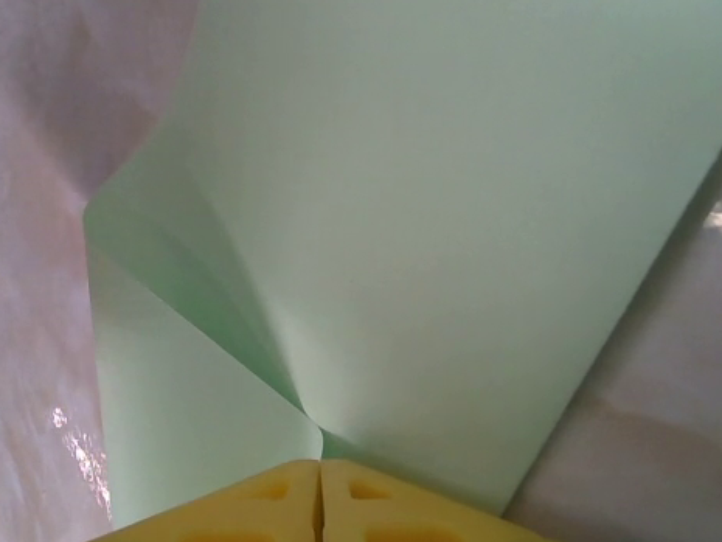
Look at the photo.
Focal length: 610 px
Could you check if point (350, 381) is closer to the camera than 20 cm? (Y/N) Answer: Y.
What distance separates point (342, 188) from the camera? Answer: 10 cm.
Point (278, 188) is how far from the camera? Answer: 10 cm.
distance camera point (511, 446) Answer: 8 cm.
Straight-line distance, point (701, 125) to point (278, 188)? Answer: 6 cm.
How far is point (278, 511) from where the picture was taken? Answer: 7 cm.
